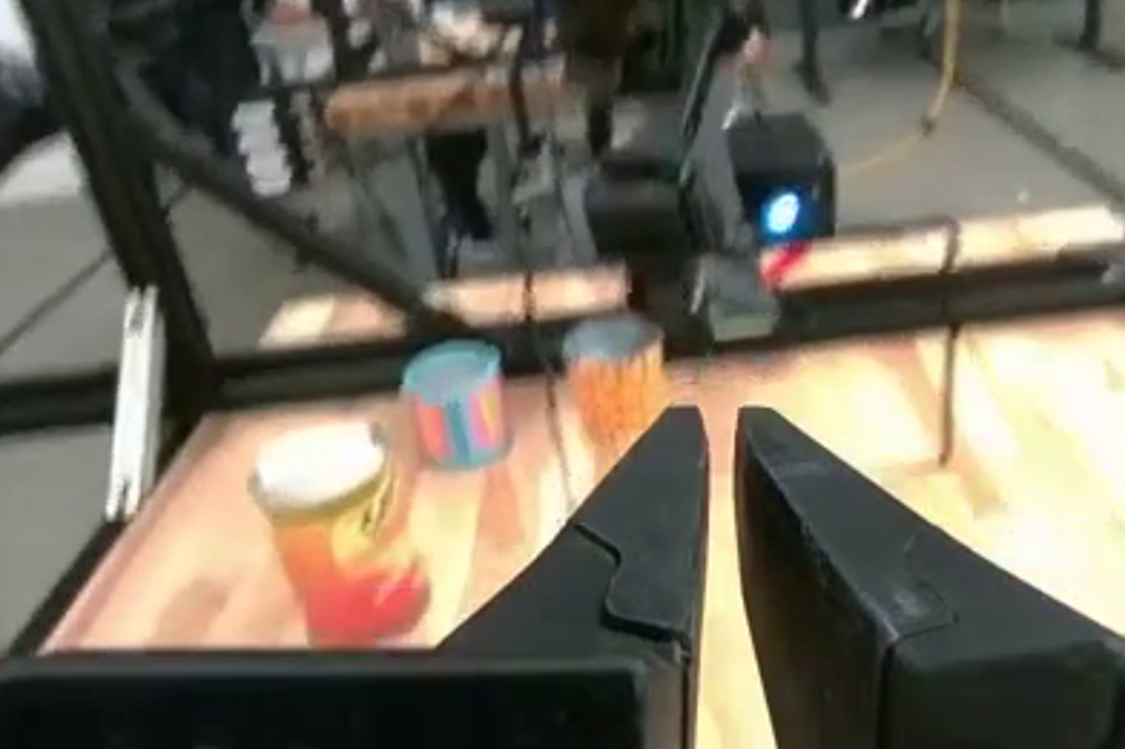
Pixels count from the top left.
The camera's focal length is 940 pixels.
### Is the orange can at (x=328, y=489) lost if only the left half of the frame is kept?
no

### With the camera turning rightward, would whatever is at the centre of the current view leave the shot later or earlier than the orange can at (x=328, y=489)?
later

